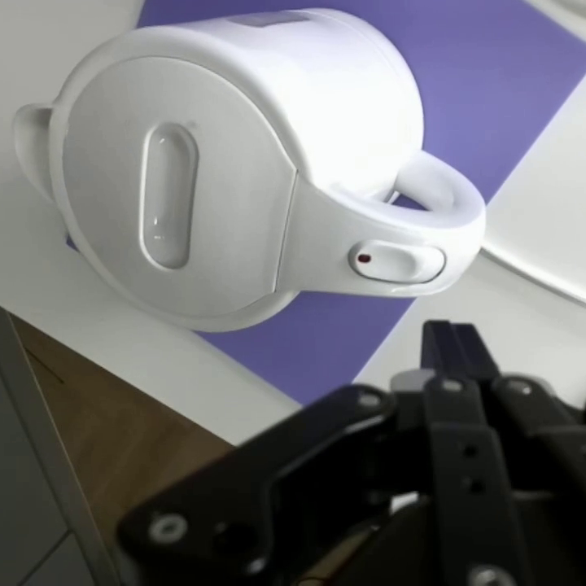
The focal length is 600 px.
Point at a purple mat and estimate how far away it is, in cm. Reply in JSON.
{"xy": [522, 98], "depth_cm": 34.8}
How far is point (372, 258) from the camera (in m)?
0.225
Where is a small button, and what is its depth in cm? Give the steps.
Location: (395, 262)
Edges: (349, 256), (442, 269)
Size in the image = sqrt((442 - 349)^2 + (269 - 256)^2) = 94 px
True size ≈ 3.7 cm
Distance from the camera = focal length * true size / size in the image = 600 * 3.7 / 94 = 23.6 cm
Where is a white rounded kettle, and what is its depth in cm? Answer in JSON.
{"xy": [229, 170], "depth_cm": 22.0}
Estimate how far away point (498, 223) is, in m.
0.381
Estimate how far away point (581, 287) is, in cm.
38.2
